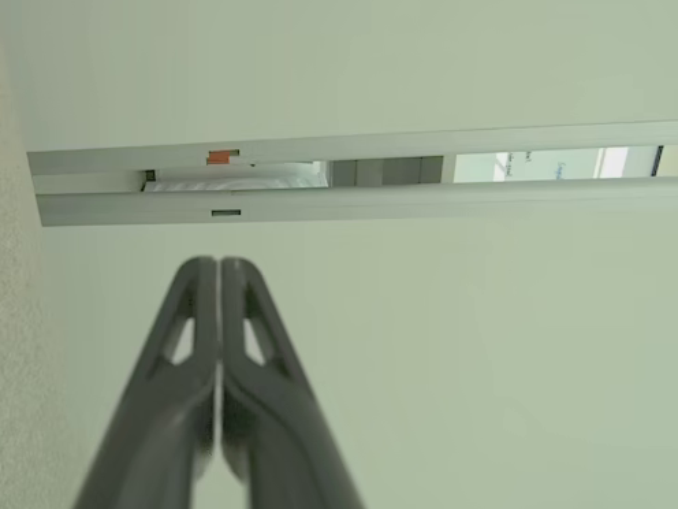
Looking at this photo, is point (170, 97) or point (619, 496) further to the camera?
point (619, 496)

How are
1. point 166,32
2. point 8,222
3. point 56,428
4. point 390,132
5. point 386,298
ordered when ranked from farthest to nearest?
point 386,298 → point 390,132 → point 166,32 → point 56,428 → point 8,222

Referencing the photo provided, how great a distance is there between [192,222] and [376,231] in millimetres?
220

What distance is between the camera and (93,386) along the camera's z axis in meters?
0.889

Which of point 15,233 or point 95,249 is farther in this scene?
point 95,249

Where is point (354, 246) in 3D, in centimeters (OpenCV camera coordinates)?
(1.8, -1.0, 82.4)

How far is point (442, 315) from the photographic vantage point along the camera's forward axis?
89.3 centimetres

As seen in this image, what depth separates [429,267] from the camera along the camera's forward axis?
852mm

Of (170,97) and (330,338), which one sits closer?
(170,97)

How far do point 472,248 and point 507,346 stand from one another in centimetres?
16.6

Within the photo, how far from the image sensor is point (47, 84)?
2.207ft

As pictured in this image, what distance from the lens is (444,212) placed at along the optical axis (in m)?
0.813

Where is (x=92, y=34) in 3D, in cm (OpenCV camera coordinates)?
(-25.3, -23.1, 65.3)

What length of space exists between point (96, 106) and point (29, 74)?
0.079 metres

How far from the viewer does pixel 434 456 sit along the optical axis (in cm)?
103.0

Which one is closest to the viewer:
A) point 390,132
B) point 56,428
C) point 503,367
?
point 56,428

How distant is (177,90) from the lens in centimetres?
69.9

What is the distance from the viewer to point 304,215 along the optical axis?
2.599 feet

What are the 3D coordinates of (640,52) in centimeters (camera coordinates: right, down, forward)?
(30.5, -20.9, 75.0)

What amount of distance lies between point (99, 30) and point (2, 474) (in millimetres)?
483

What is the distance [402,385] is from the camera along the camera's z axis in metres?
0.947

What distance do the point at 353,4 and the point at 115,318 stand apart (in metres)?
0.477

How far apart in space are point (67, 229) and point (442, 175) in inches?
17.82
